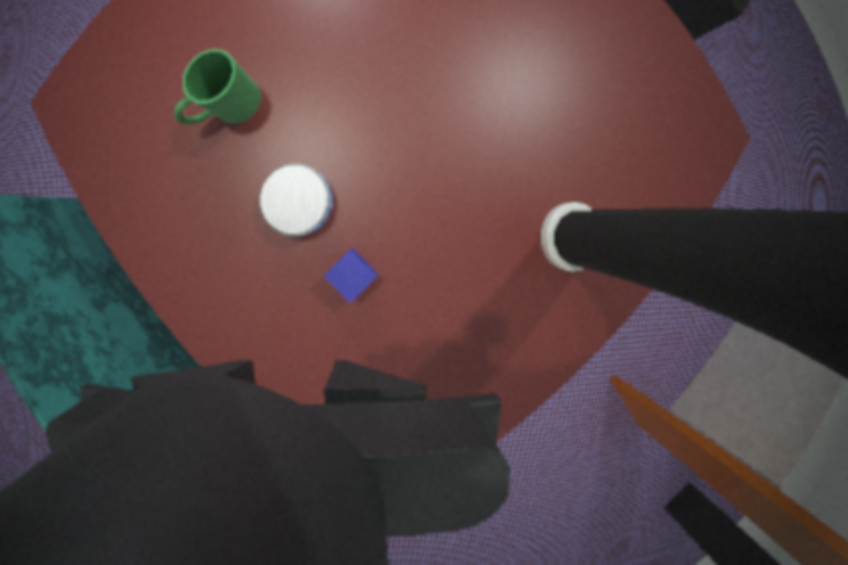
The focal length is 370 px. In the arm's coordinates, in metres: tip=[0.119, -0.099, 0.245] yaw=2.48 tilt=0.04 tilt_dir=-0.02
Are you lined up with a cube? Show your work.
Cube: pixel (351, 275)
Spot straight below the gripper: (347, 273)
Offset right in the image ≈ 0.004 m
Offset up in the image ≈ -0.003 m
Image right, in the arm's axes = (cos(yaw), sin(yaw)) = (cos(2.48), sin(2.48)) = (-0.789, 0.614)
Image up, in the arm's axes = (-sin(yaw), cos(yaw)) = (-0.614, -0.789)
Move = offset right × image right + offset up × image up = 0.004 × (-0.789, 0.614) + (-0.003) × (-0.614, -0.789) = (-0.001, 0.005) m
Goal = tip + move = (0.119, -0.099) + (-0.001, 0.005) = (0.118, -0.094) m
Distance to move = √((-0.001)² + 0.005²) = 0.005 m
Lined up (within 0.02 m)? 0.005 < 0.02, so yes
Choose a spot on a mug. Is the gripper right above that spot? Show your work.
Mug: pixel (212, 82)
Spot straight below the gripper: (347, 273)
Offset right in the image ≈ -0.168 m
Offset up in the image ≈ 0.245 m
Image right, in the arm's axes = (cos(yaw), sin(yaw)) = (cos(2.48), sin(2.48)) = (-0.789, 0.614)
Image up, in the arm's axes = (-sin(yaw), cos(yaw)) = (-0.614, -0.789)
Move = offset right × image right + offset up × image up = -0.168 × (-0.789, 0.614) + 0.245 × (-0.614, -0.789) = (-0.018, -0.296) m
Goal = tip + move = (0.119, -0.099) + (-0.018, -0.296) = (0.101, -0.395) m
Distance to move = √((-0.018)² + (-0.296)²) = 0.297 m
Lined up (within 0.02 m)? 0.297 ≥ 0.02, so no
